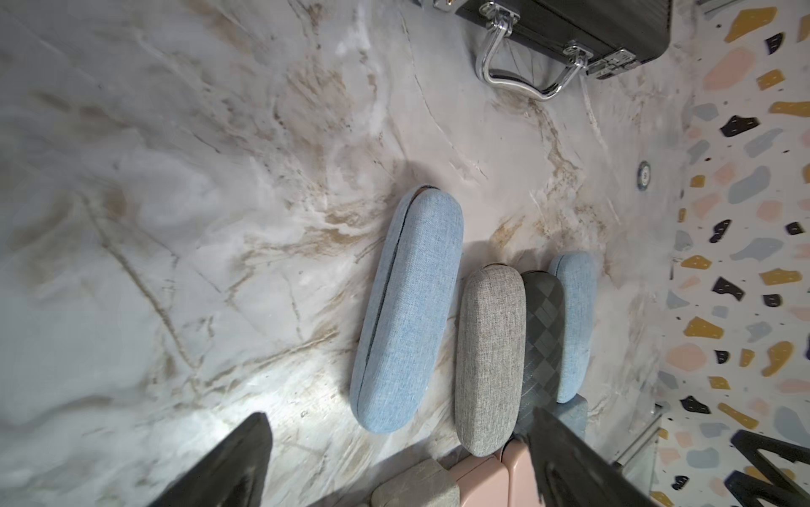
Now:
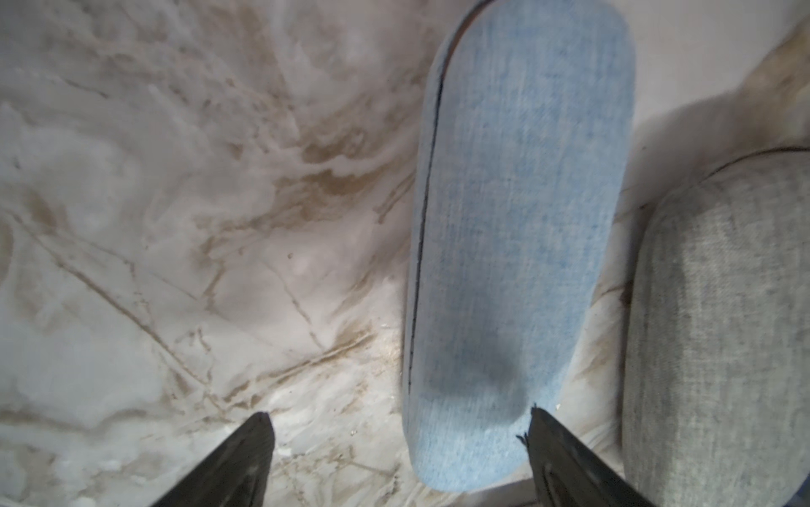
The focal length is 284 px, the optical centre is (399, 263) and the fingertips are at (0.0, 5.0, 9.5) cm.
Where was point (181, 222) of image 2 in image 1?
[234, 236]
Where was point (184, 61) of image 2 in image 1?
[277, 153]
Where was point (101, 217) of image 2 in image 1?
[169, 218]
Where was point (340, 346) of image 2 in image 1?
[314, 339]
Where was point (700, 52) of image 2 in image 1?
[478, 223]
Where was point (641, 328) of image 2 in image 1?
[464, 331]
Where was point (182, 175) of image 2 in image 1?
[249, 209]
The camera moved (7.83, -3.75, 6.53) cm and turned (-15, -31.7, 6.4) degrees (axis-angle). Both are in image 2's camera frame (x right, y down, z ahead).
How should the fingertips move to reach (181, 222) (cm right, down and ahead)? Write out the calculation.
Same point in image 1: (234, 236)
Lens distortion: small
Without the rotation = (234, 236) rotated by (15, 31.7, -6.4) degrees = (398, 174)
Shift in x = 398 - 181 = 217 px
Pixels from centre = 398 - 399 = -1 px
Depth = (focal length · move right - pixels from centre · move ahead) / shift = (284 · 7.83 - (-1) · 6.53) / 217 = (2223.72 - (-6.53)) / 217 = 2230.25 / 217 = 10.3 cm
Right of the camera = (x - centre x) · depth / focal length = (181 - 399) · 10.3 / 284 = -7.9 cm
Down from the camera = (y - centre y) · depth / focal length = (222 - 263) · 10.3 / 284 = -1.5 cm
Offset = (right, down, depth) - fingertips = (-7.9, -1.5, 10.3) - (0.0, 5.0, 9.5) = (-7.9, -6.5, 0.8) cm
Between the fingers? no
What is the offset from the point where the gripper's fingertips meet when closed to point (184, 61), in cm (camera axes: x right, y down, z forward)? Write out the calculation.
Same point in image 1: (277, 153)
Lens distortion: small
Without the rotation = (277, 153) rotated by (15, 31.7, -6.4) degrees = (421, 77)
Shift in x = 421 - 184 = 237 px
Pixels from centre = 421 - 399 = 22 px
Depth = (focal length · move right - pixels from centre · move ahead) / shift = (284 · 7.83 - 22 · 6.53) / 237 = (2223.72 - 143.66) / 237 = 2080.06 / 237 = 8.8 cm
Right of the camera ≈ -6.6 cm
Down from the camera ≈ -5.8 cm
Offset = (right, down, depth) - fingertips = (-6.6, -5.8, 8.8) - (0.0, 5.0, 9.5) = (-6.6, -10.8, -0.7) cm
Between the fingers? no
